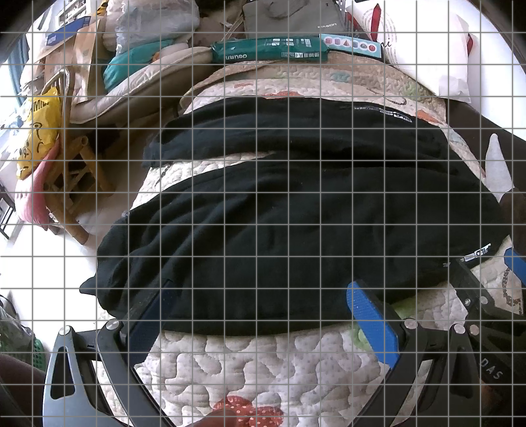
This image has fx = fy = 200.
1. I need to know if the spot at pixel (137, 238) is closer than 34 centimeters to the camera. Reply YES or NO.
YES
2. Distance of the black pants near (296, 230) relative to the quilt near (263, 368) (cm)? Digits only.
10.9
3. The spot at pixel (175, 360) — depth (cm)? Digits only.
10.7
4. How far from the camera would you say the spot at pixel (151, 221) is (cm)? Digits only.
17.3
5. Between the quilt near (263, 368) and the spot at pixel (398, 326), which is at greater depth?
quilt near (263, 368)
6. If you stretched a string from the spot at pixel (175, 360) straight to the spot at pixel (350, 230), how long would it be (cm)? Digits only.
17.3
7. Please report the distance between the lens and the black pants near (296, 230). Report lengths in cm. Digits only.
16.4
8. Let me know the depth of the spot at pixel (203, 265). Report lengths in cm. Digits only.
14.6
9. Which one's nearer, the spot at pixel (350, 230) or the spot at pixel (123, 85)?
spot at pixel (350, 230)
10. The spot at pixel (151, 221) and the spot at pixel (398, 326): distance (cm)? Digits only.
20.1
